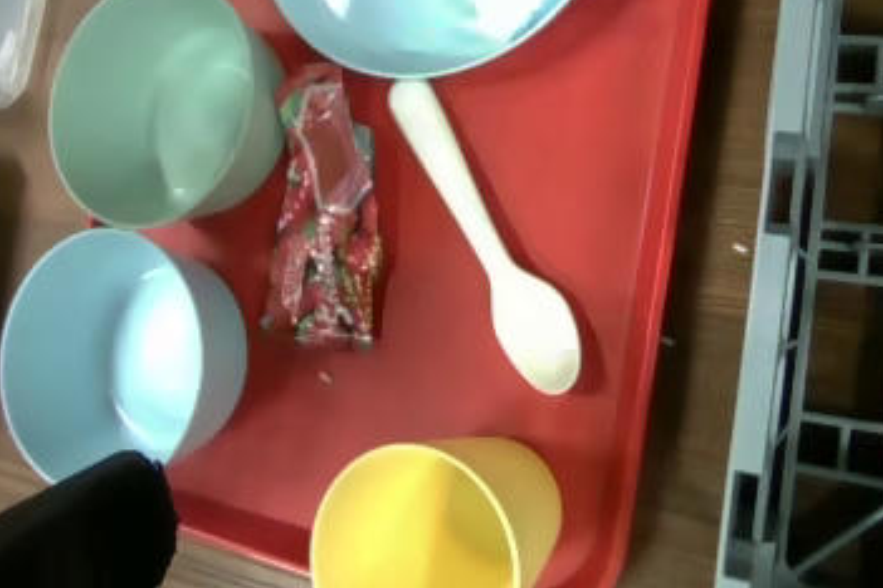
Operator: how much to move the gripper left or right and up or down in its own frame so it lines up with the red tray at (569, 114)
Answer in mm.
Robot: Aligning the claw with the red tray at (569, 114) in the gripper's own frame takes 8 mm right and 44 mm down.
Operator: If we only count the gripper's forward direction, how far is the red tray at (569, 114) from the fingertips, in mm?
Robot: 266 mm.
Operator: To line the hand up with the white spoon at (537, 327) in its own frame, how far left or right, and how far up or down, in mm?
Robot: It's 6 mm left and 119 mm down in the gripper's frame.
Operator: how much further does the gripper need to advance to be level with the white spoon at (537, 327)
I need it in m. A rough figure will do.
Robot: About 0.21 m along the axis.
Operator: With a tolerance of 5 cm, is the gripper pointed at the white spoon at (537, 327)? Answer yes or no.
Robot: No.
